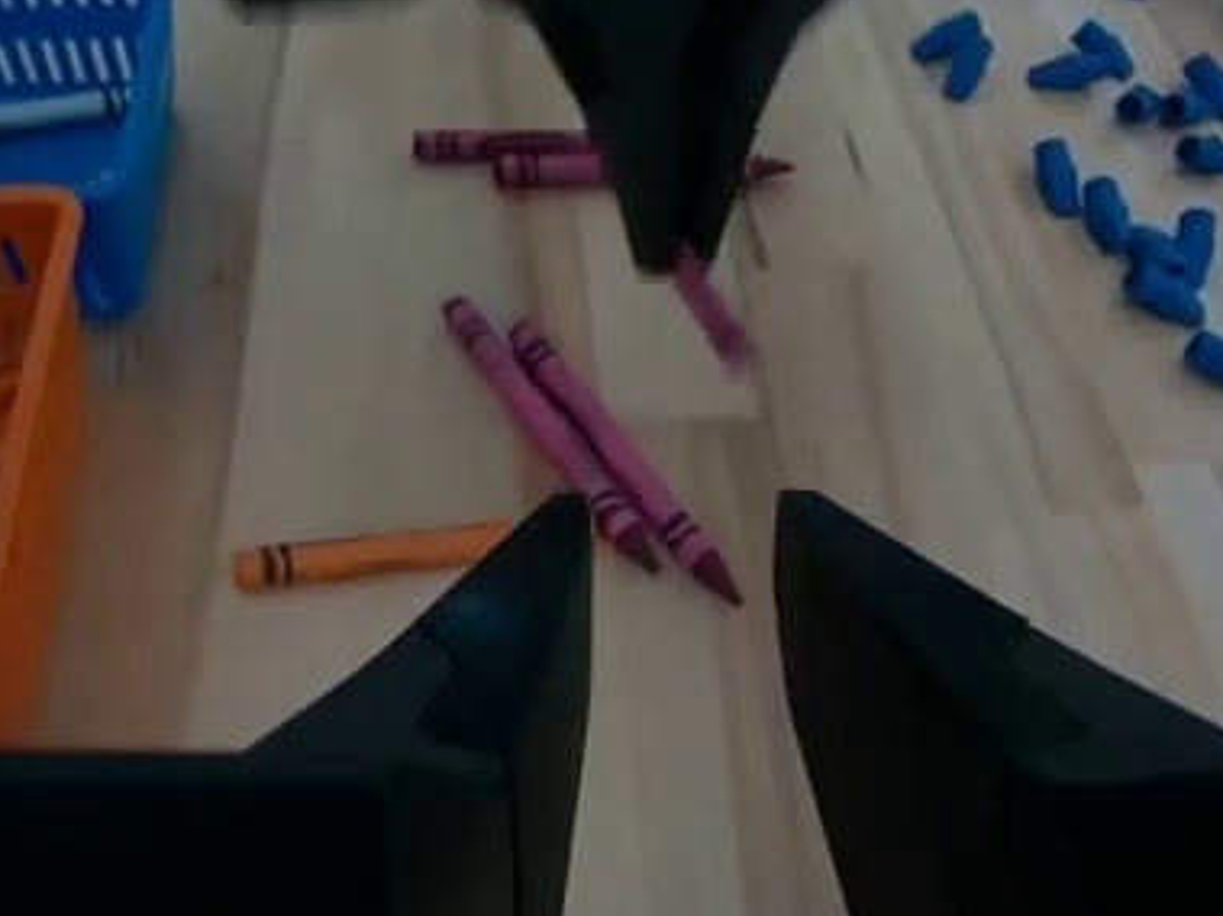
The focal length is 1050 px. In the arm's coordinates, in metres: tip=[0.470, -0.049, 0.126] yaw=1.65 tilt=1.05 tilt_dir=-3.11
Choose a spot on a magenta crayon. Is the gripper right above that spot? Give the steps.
Magenta crayon: at (676, 527)
Spot straight below the gripper: (576, 856)
Gap right in the picture ≈ 0.023 m
Gap up in the picture ≈ 0.071 m
Picture right, in the arm's axes = (cos(yaw), sin(yaw)) = (cos(1.65), sin(1.65)) = (-0.079, 0.997)
Picture up, in the arm's axes = (-sin(yaw), cos(yaw)) = (-0.997, -0.079)
Move = gap right * picture right + gap up * picture up = 0.023 * (-0.079, 0.997) + 0.071 * (-0.997, -0.079) = (-0.073, 0.017) m
Goal = tip + move = (0.470, -0.049) + (-0.073, 0.017) = (0.397, -0.032) m
Length of the move = sqrt((-0.073)^2 + 0.017^2) = 0.075 m
Lined up (within 0.02 m)? 0.075 >= 0.02, so no
